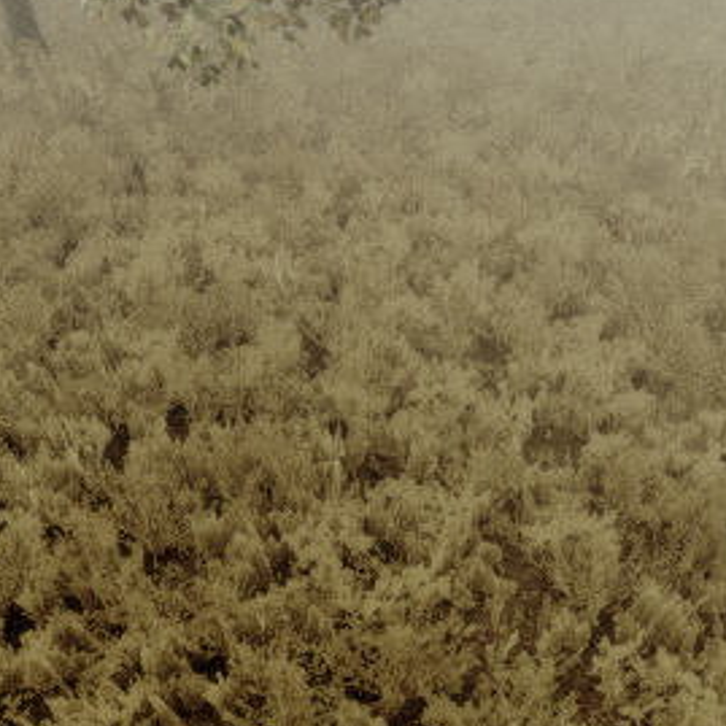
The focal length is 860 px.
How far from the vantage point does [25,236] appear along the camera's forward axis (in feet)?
26.5

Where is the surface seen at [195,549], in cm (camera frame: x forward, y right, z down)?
(519, -104, 117)

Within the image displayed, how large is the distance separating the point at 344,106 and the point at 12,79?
4.08 metres

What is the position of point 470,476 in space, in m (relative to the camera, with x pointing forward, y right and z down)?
(5.33, 0.67, 0.73)

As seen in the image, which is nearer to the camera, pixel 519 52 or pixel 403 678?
pixel 403 678

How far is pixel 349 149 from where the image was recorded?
9.77 m

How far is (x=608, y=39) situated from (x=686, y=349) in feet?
26.0

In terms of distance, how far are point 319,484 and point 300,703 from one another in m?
1.61

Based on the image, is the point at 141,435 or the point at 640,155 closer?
the point at 141,435

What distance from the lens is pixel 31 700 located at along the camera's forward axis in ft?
14.5

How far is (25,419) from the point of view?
603cm

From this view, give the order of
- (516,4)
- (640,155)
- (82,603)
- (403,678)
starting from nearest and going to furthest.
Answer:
(403,678) → (82,603) → (640,155) → (516,4)

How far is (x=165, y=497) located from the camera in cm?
511

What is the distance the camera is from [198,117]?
10.1m

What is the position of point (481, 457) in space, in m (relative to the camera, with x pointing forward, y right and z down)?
(5.18, 0.71, 0.60)

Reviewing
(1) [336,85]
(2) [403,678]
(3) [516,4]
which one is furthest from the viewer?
(3) [516,4]

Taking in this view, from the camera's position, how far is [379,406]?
235 inches

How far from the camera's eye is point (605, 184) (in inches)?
359

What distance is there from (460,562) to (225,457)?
62.1 inches

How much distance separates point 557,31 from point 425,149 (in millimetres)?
4596

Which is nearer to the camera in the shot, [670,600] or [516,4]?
[670,600]

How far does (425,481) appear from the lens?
18.6ft

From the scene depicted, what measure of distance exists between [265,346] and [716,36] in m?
10.2
